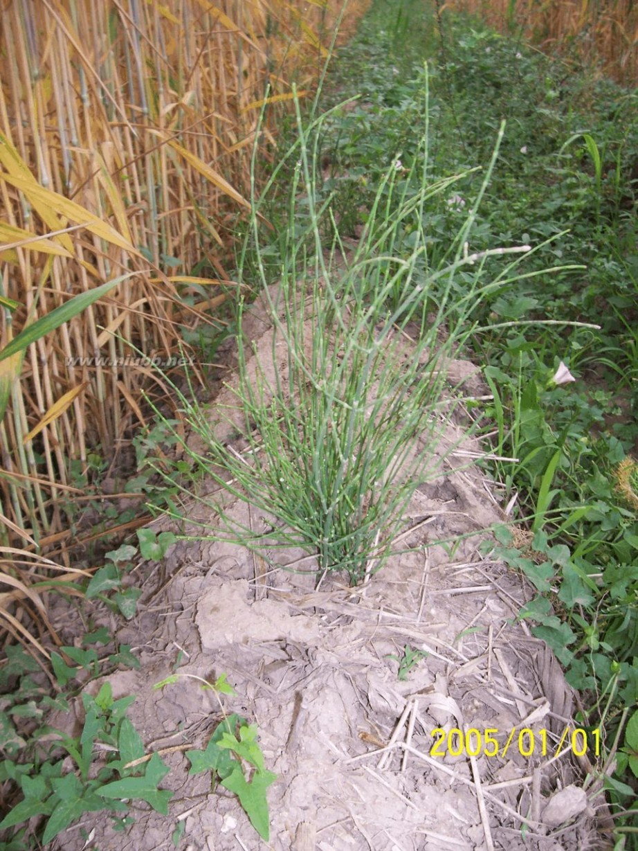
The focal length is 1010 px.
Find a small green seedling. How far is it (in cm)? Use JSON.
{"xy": [232, 757], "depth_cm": 68.8}
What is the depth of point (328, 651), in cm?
73.6
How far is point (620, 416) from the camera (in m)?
0.997
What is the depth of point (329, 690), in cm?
72.5
